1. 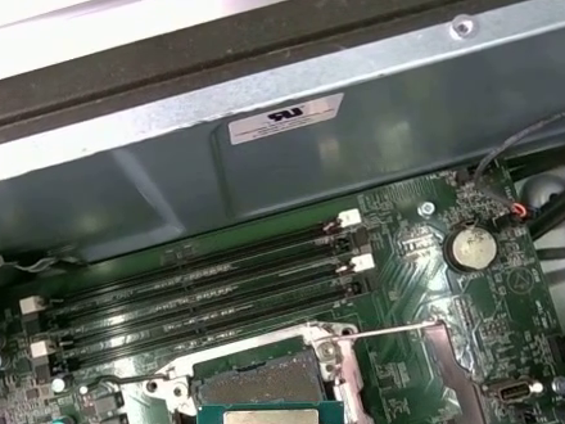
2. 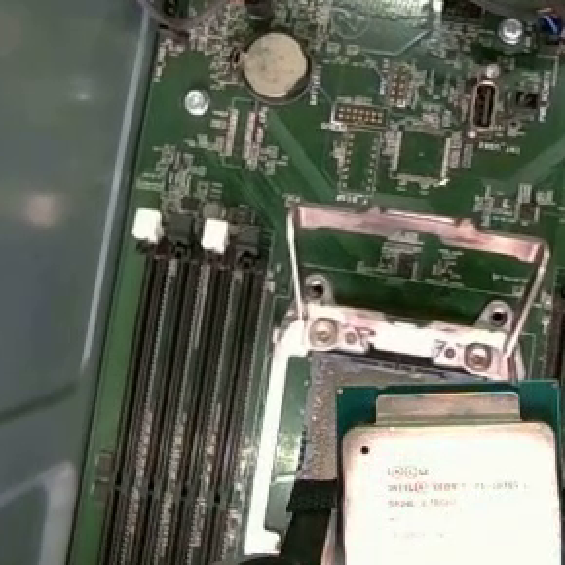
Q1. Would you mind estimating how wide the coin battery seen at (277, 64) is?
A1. 0.022 metres.

